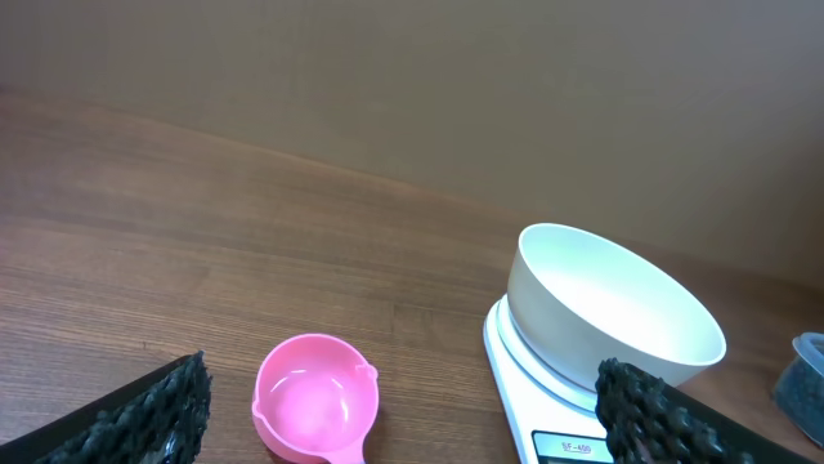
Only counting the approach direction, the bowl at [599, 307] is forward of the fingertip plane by 0.256 m.
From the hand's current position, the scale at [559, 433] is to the right.
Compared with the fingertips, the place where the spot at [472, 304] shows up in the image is higher.
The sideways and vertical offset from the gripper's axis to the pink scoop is 0.062 m to the left and 0.136 m down.
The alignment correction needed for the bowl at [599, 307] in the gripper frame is 0.179 m to the right and 0.167 m down.
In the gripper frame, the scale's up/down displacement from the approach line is 0.179 m down.
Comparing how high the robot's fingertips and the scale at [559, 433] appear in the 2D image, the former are higher.
